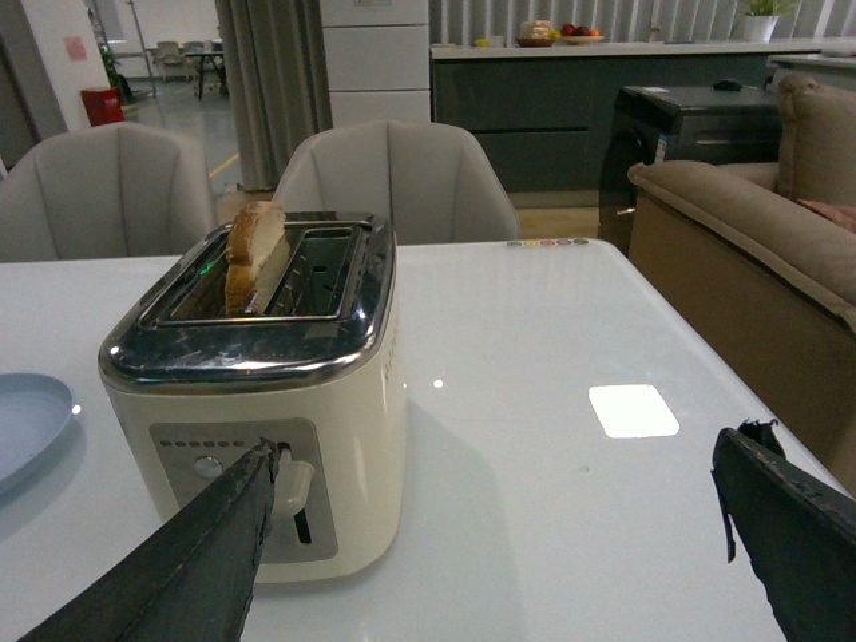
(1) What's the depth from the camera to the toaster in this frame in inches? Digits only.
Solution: 10.2
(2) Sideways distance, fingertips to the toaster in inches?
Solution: left: 2.7
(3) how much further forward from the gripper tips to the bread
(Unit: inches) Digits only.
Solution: 9.8
